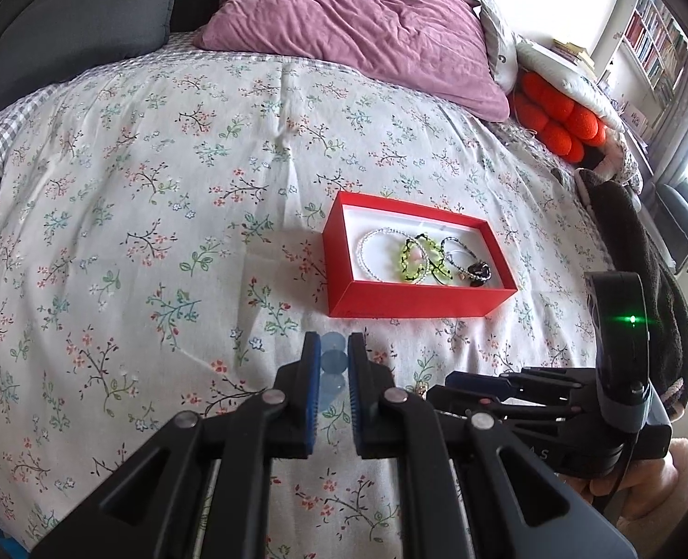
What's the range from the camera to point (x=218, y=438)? In camera coordinates, point (x=218, y=438) has a depth of 63 mm.
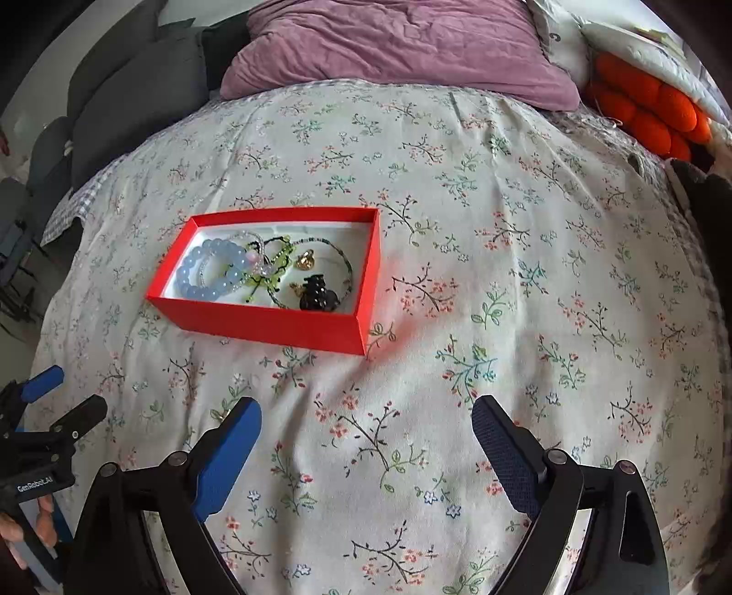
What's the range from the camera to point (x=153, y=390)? In camera coordinates, point (x=153, y=390) has a depth of 197 mm.
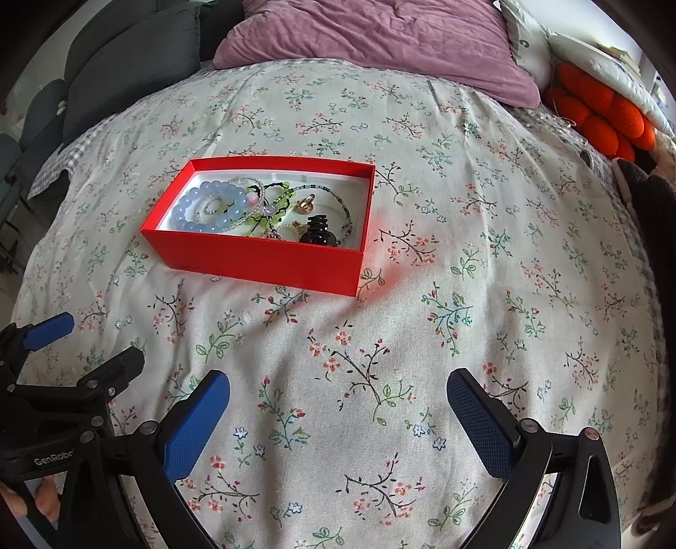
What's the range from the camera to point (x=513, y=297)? In camera coordinates, point (x=513, y=297) has a depth of 197 mm.
